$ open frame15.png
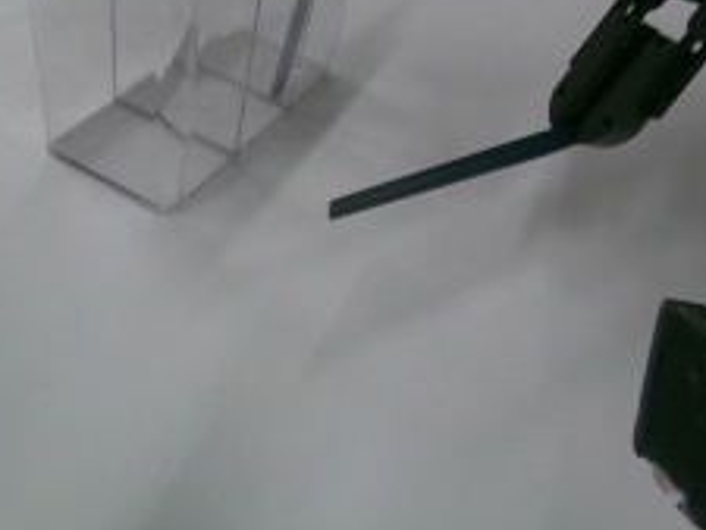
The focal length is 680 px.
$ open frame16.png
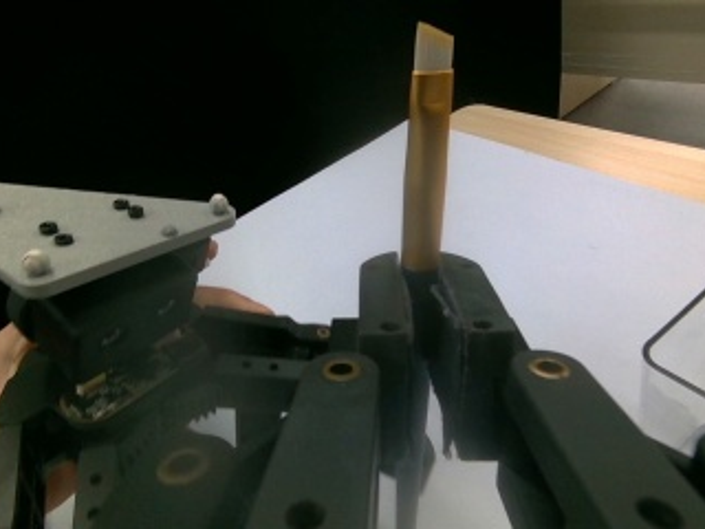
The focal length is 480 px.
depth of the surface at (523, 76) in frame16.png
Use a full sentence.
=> In camera coordinates, the surface at (523, 76) in frame16.png has a depth of 119.5 cm.
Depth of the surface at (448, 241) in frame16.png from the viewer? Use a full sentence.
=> The distance between the camera and the surface at (448, 241) in frame16.png comes out to 39.1 cm.
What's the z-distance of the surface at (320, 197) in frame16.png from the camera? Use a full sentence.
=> From where the picture was taken, the surface at (320, 197) in frame16.png is about 52.0 cm away.
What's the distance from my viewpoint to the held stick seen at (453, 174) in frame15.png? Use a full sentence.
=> The held stick seen at (453, 174) in frame15.png lies at roughly 22.3 cm from the camera.
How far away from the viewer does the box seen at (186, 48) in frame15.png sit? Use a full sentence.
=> Looking through the camera, the box seen at (186, 48) in frame15.png is about 19.1 cm away.
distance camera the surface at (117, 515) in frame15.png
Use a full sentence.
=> The depth of the surface at (117, 515) in frame15.png is 15.7 cm.
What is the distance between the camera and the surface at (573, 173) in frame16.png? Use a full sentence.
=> The picture puts the surface at (573, 173) in frame16.png at a depth of 41.1 cm.
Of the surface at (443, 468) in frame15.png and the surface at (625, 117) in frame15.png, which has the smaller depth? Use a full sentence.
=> Between the surface at (443, 468) in frame15.png and the surface at (625, 117) in frame15.png, the one that comes first in depth is the surface at (443, 468) in frame15.png.
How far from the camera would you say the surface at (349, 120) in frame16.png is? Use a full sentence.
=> The surface at (349, 120) in frame16.png is at a depth of 94.8 cm.
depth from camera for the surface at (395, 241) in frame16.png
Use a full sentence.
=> From the lens, the surface at (395, 241) in frame16.png is about 41.4 cm away.
